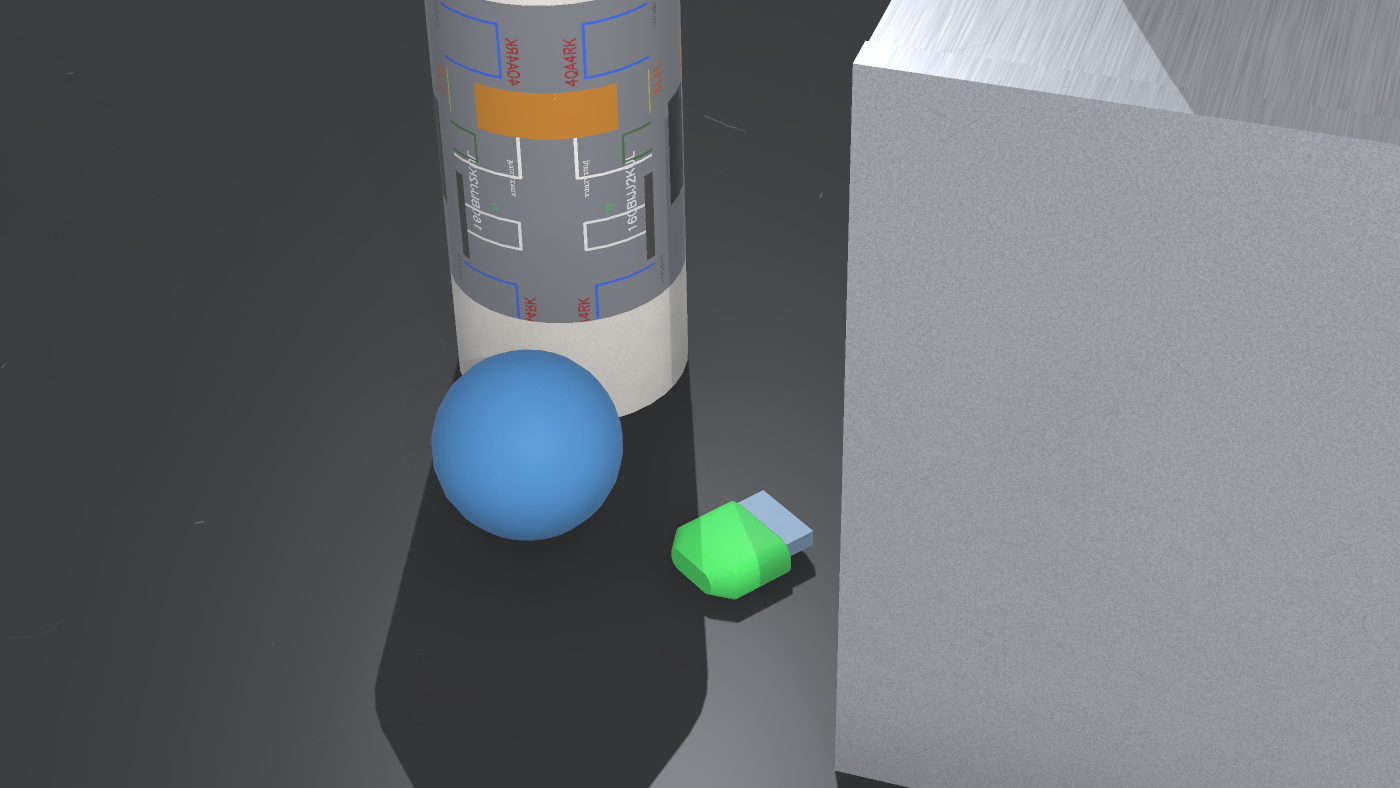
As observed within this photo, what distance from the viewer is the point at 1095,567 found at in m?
0.577

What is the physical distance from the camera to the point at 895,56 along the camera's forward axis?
518 mm

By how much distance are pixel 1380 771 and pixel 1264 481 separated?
0.297ft

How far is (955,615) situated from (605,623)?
0.432 ft

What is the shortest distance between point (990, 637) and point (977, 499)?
0.144ft

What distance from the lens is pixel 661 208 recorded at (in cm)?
73.8

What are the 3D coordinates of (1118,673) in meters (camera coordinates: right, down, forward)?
(0.103, 0.069, 0.595)

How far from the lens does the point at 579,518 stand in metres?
0.706

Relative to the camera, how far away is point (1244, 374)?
531 mm

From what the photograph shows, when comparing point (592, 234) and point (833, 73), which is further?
point (833, 73)

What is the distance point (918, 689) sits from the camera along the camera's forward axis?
620 millimetres

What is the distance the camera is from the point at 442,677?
679mm

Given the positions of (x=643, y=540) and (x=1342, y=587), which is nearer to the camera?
(x=1342, y=587)

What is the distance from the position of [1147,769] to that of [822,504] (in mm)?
159

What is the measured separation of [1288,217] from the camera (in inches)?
19.85

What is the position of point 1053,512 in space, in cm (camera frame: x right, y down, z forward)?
(8.4, 2.8, 57.1)

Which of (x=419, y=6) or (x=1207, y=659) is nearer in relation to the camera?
(x=1207, y=659)
